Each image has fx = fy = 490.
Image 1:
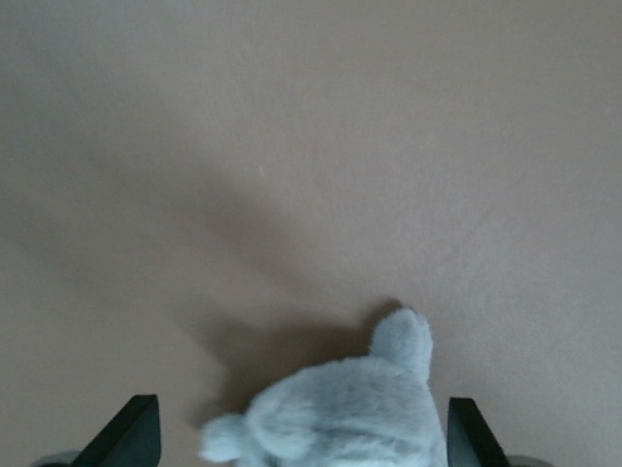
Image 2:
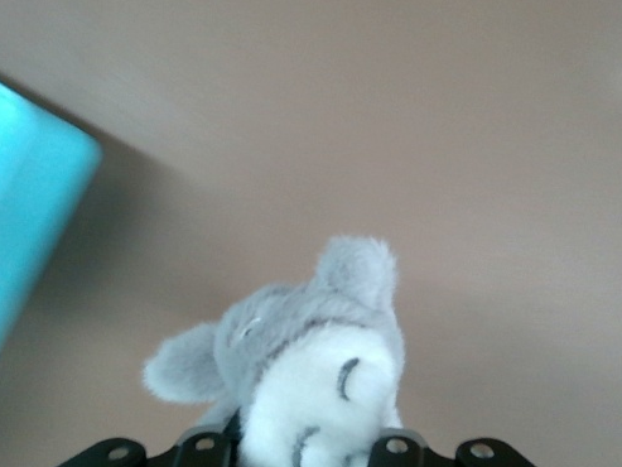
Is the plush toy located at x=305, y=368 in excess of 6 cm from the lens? Yes.
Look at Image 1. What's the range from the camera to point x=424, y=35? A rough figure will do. Close to 22 cm.
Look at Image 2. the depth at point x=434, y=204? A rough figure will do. Somewhere near 35 cm.
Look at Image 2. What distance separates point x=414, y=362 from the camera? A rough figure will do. Roughly 35 cm.
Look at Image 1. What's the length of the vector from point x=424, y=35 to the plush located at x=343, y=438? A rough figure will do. About 18 cm.
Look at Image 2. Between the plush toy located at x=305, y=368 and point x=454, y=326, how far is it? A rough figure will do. I get 26 cm.
